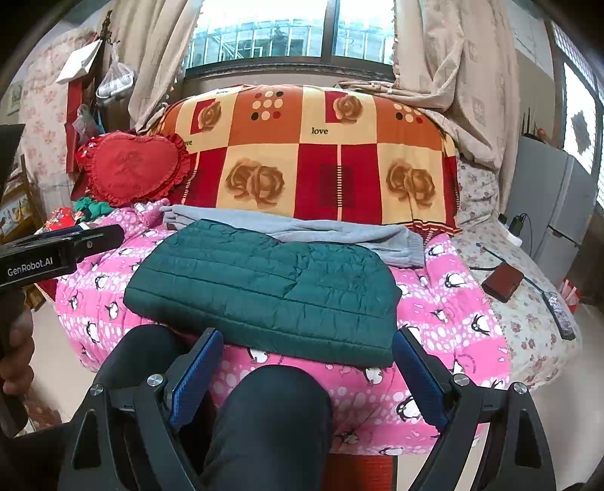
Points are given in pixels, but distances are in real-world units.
Point (399,454) and point (353,144) sit about 88 cm from each other.
The scene depth at point (242,110) is 70 cm.
Point (144,270) has a depth from the camera of 35 cm.
The picture puts point (279,222) at a depth of 69 cm.
From the lens, point (333,212) is about 72 cm away.
The range from the camera to point (412,148) is 67 cm.
From point (333,212) to point (144,270) it is 56 cm.
